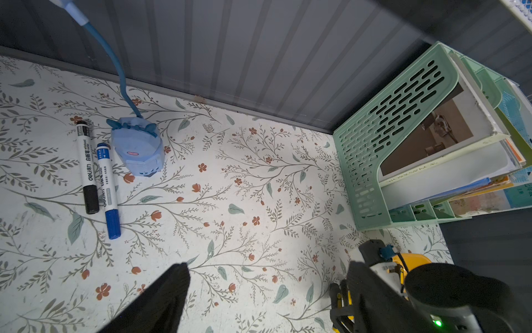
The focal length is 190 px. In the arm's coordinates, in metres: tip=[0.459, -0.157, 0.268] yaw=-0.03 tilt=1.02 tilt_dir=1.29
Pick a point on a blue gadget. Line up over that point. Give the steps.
Blue gadget: at (135, 136)
Going straight down, the gripper lands at: (207, 274)
Offset right in the picture ≈ -0.123 m
Offset up in the picture ≈ 0.145 m
Picture right, in the arm's axes = (cos(yaw), sin(yaw)) = (cos(-0.03), sin(-0.03)) = (1.000, -0.030)
Picture up, in the arm's axes = (-sin(yaw), cos(yaw)) = (0.030, 1.000)
Move = offset right × picture right + offset up × picture up = -0.123 × (1.000, -0.030) + 0.145 × (0.030, 1.000) = (-0.119, 0.149) m
New position = tip + move = (0.459, -0.157) + (-0.119, 0.149) = (0.340, -0.008) m
Length of the move = √((-0.119)² + 0.149²) = 0.191 m
Lined up to begin with (within 0.02 m)? 0.191 ≥ 0.02, so no
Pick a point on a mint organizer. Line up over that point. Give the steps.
Mint organizer: at (372, 133)
Going straight down, the gripper lands at: (207, 274)
Offset right in the picture ≈ 0.308 m
Offset up in the picture ≈ 0.258 m
Picture right, in the arm's axes = (cos(yaw), sin(yaw)) = (cos(-0.03), sin(-0.03)) = (1.000, -0.030)
Picture up, in the arm's axes = (-sin(yaw), cos(yaw)) = (0.030, 1.000)
Move = offset right × picture right + offset up × picture up = 0.308 × (1.000, -0.030) + 0.258 × (0.030, 1.000) = (0.316, 0.249) m
New position = tip + move = (0.459, -0.157) + (0.316, 0.249) = (0.775, 0.092) m
Length of the move = √(0.316² + 0.249²) = 0.402 m
Lined up to begin with (within 0.02 m)? 0.402 ≥ 0.02, so no
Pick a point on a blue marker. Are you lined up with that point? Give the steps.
Blue marker: at (102, 149)
Going straight down, the gripper lands at: (207, 274)
Offset right in the picture ≈ -0.184 m
Offset up in the picture ≈ 0.160 m
Picture right, in the arm's axes = (cos(yaw), sin(yaw)) = (cos(-0.03), sin(-0.03)) = (1.000, -0.030)
Picture up, in the arm's axes = (-sin(yaw), cos(yaw)) = (0.030, 1.000)
Move = offset right × picture right + offset up × picture up = -0.184 × (1.000, -0.030) + 0.160 × (0.030, 1.000) = (-0.179, 0.166) m
New position = tip + move = (0.459, -0.157) + (-0.179, 0.166) = (0.280, 0.009) m
Length of the move = √((-0.179)² + 0.166²) = 0.244 m
Lined up (within 0.02 m)? 0.244 ≥ 0.02, so no
